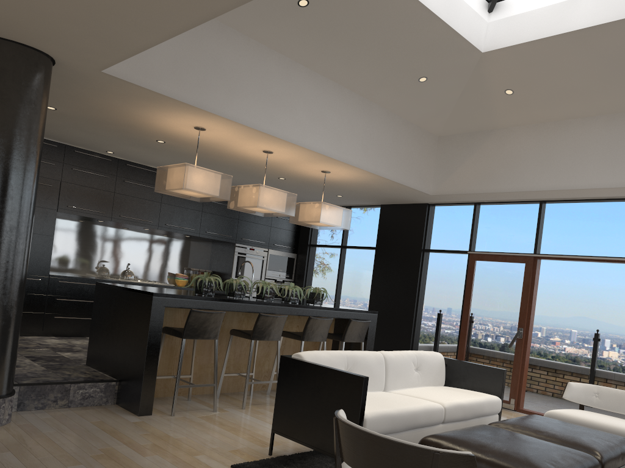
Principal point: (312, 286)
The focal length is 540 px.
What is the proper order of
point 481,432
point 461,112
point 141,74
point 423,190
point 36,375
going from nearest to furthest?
point 481,432 < point 141,74 < point 36,375 < point 461,112 < point 423,190

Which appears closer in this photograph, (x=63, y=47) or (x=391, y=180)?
(x=63, y=47)

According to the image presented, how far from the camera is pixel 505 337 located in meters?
7.08

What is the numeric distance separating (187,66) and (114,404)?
3.07 m

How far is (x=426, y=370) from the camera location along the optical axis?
499cm

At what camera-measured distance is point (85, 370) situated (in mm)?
5151

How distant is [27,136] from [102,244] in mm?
4400

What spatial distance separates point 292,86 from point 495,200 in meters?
3.40

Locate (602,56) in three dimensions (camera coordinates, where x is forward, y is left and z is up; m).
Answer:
(5.18, -2.79, 2.20)

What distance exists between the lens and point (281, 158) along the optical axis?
20.8ft

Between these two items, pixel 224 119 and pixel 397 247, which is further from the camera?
pixel 397 247

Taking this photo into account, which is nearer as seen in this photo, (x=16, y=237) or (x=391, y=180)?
(x=16, y=237)

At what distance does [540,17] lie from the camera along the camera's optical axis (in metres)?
5.19

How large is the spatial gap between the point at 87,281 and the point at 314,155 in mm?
3611

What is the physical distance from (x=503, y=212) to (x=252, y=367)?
13.2ft

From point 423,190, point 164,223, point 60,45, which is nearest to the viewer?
point 60,45

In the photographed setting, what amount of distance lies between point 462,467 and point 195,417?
3064mm

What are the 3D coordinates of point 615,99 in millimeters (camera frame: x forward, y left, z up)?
(5669, -3189, 1959)

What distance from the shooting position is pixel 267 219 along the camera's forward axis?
9.41 m

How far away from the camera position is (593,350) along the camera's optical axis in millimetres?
8045

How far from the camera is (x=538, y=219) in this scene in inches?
273

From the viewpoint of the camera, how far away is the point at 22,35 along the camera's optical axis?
11.9 feet

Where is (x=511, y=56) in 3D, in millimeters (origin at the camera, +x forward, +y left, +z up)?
(5554, -2048, 2366)
